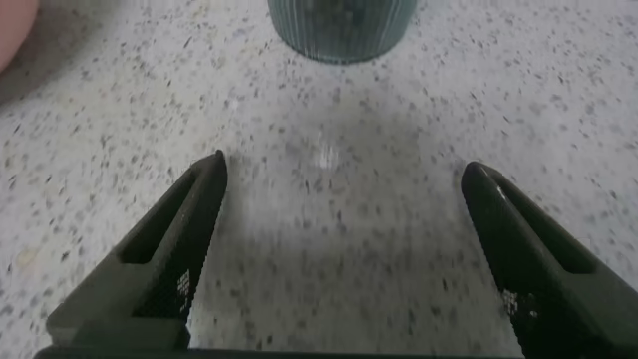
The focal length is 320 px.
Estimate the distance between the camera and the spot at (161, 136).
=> The depth at the spot at (161, 136) is 13.9 cm.
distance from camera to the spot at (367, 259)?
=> The estimated depth of the spot at (367, 259) from the camera is 12.2 cm.
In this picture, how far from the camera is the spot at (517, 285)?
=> The distance between the lens and the spot at (517, 285) is 8.8 cm.
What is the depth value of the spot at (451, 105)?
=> The image puts the spot at (451, 105) at a depth of 14.7 cm.
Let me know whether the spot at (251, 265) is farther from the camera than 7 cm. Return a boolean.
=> True
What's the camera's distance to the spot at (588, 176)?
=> From the viewpoint of this photo, the spot at (588, 176) is 13.6 cm away.
